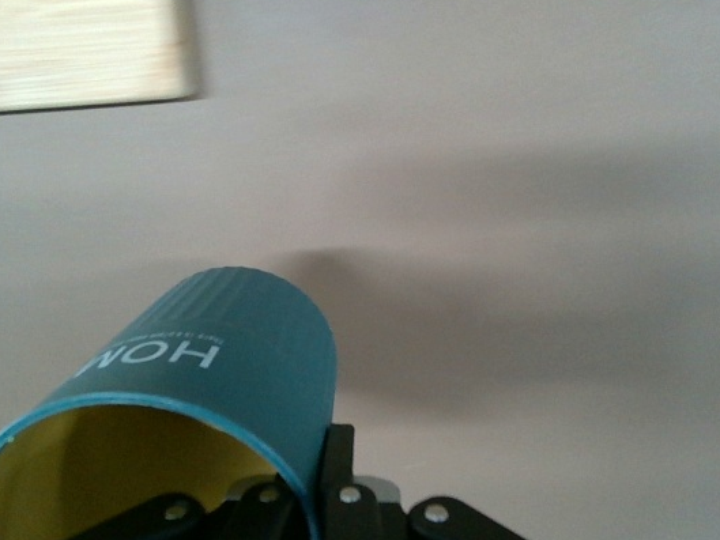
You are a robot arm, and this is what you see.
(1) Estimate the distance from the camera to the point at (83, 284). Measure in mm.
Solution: 279 mm
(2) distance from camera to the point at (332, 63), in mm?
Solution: 235 mm
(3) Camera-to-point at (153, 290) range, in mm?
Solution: 277 mm
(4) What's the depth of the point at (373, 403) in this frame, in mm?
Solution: 286 mm
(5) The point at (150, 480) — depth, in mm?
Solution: 191 mm
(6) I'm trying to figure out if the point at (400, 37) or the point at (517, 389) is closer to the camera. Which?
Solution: the point at (400, 37)
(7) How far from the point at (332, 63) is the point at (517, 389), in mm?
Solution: 187 mm
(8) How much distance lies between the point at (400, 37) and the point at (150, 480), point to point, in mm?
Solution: 206 mm
